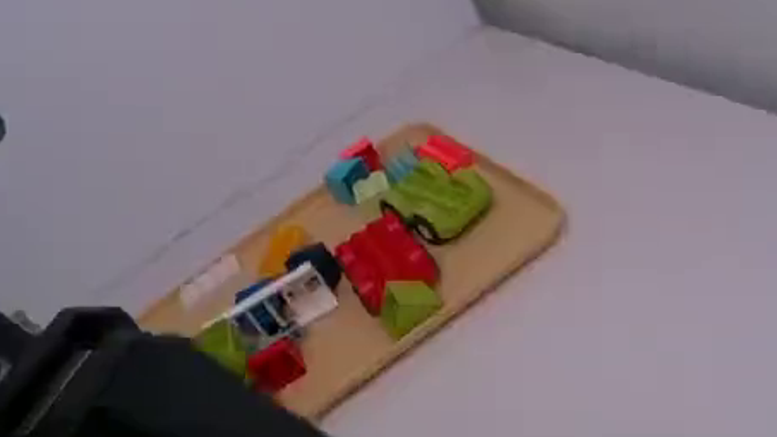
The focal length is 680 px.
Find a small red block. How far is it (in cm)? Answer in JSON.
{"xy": [278, 364], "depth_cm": 48.0}
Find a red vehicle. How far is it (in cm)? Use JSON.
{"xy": [381, 252], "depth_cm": 50.7}
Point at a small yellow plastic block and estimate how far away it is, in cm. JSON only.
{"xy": [290, 235], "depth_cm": 59.7}
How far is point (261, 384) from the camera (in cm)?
48.4
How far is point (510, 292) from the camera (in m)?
0.46
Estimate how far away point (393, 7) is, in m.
0.75
